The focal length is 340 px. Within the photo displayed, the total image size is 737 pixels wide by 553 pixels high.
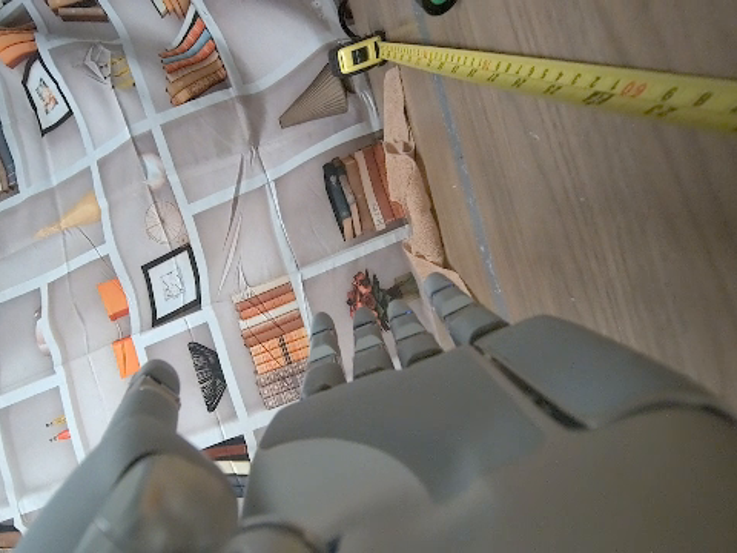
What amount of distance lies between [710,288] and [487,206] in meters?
0.153

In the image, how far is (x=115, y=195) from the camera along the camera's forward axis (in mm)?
540

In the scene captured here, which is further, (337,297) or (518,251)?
(337,297)

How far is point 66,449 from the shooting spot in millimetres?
524

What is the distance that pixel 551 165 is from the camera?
0.632ft

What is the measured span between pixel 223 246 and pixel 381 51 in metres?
0.359

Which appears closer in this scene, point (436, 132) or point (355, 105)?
point (436, 132)

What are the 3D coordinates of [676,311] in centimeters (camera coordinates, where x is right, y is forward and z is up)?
(11.2, 14.7, -1.2)

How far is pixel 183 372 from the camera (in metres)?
0.541

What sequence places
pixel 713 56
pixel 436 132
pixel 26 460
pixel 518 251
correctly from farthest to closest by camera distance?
1. pixel 26 460
2. pixel 436 132
3. pixel 518 251
4. pixel 713 56

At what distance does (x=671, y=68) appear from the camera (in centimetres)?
12.5

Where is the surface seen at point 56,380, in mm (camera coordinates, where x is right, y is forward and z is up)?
(-561, 531, -171)

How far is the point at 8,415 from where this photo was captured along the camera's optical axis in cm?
52.3

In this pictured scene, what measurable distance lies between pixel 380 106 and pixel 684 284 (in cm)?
48.1

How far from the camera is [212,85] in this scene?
567 mm

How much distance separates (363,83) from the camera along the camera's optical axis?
0.567 meters

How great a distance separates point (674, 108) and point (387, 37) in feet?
1.206

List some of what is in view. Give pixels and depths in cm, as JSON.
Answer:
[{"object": "wrap", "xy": [407, 200], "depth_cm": 40.6}]
